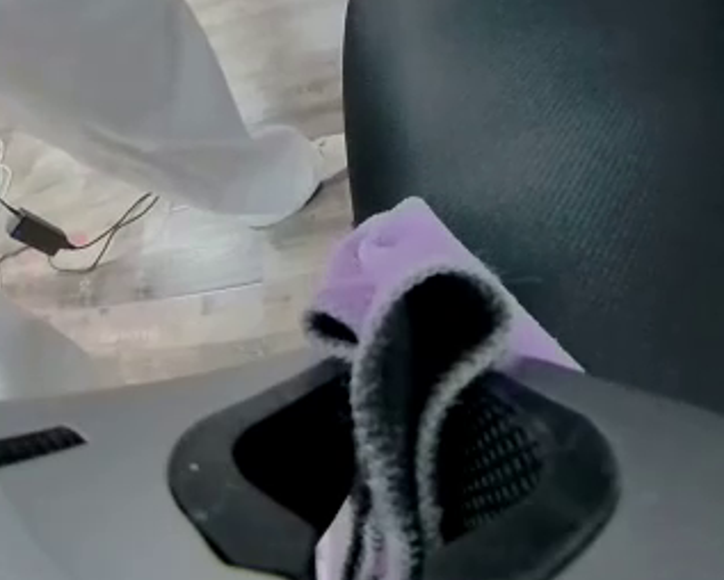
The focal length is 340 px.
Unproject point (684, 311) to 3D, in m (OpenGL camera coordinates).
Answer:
(0.121, -0.018, -0.103)

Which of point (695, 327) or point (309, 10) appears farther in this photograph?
point (309, 10)

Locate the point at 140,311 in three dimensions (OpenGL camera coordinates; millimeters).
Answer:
(-454, -68, -684)

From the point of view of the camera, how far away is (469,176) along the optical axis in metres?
0.138

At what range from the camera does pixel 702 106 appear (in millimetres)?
110

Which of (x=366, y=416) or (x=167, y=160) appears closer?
(x=366, y=416)

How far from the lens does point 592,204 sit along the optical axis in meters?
0.120

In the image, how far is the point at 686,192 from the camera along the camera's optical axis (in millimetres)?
108

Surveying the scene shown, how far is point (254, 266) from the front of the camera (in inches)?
25.77

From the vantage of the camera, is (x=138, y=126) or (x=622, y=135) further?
(x=138, y=126)

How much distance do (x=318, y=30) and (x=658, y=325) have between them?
1.091 metres

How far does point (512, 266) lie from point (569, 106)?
87 millimetres

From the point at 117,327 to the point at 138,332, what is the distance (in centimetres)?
6.2

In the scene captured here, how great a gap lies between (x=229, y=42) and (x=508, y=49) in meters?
1.124

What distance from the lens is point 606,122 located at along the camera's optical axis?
12.2cm

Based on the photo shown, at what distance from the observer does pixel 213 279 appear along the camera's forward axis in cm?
66.5

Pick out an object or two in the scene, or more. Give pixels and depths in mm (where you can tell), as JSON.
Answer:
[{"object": "cloth", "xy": [412, 323]}, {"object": "seat", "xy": [661, 138], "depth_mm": 114}]

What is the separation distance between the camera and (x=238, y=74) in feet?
2.733
